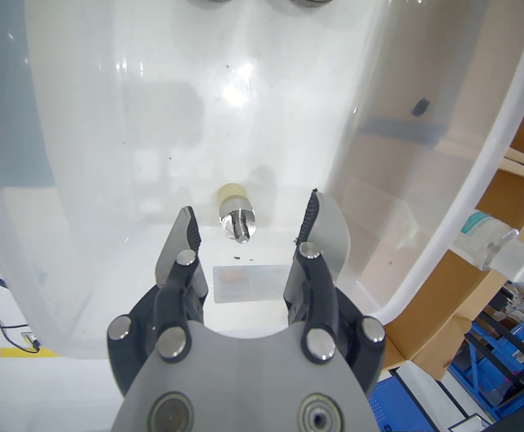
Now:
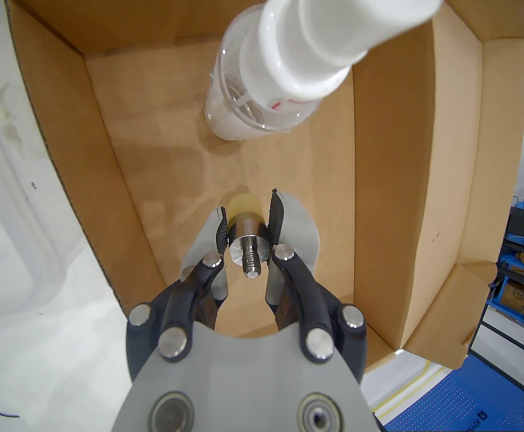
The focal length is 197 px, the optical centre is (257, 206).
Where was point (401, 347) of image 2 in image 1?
[411, 358]
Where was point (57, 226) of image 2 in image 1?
[268, 239]
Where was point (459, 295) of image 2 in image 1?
[446, 335]
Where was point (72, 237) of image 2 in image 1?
[271, 247]
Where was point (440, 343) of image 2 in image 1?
[432, 363]
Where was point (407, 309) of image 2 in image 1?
[430, 339]
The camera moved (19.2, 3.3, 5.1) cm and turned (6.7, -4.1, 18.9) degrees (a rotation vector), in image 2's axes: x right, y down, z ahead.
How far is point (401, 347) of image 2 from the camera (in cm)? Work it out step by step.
In image 1: (411, 358)
Lens distortion: too large to triangulate
Depth ≈ 19.6 cm
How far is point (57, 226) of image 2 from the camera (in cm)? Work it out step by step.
In image 1: (268, 239)
Lens distortion: too large to triangulate
Depth ≈ 14.1 cm
